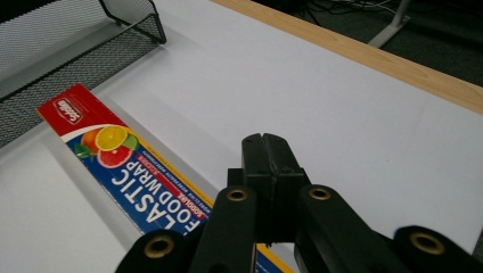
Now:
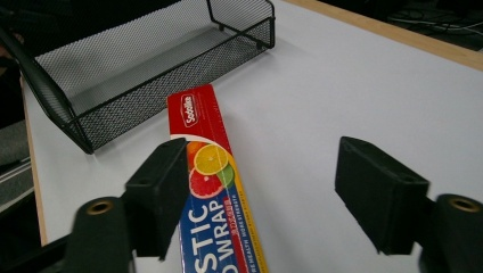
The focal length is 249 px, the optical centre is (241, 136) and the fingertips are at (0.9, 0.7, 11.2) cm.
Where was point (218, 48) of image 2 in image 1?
[106, 45]
